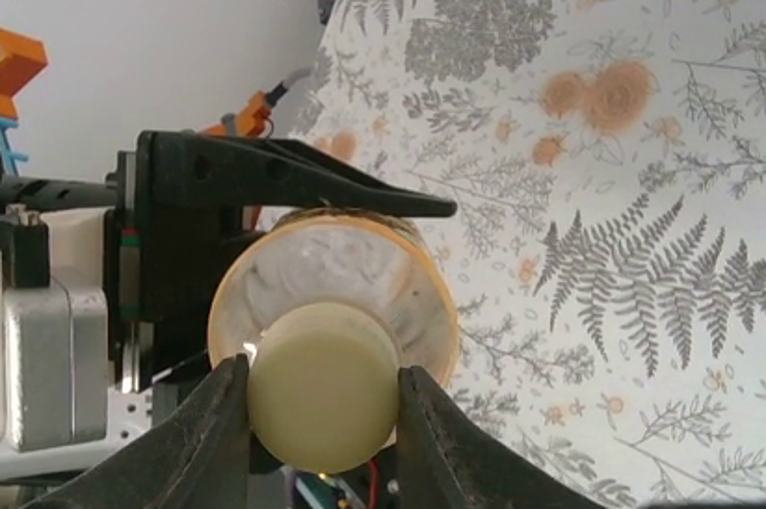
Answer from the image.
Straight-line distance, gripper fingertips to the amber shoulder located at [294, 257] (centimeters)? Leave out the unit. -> 3.6
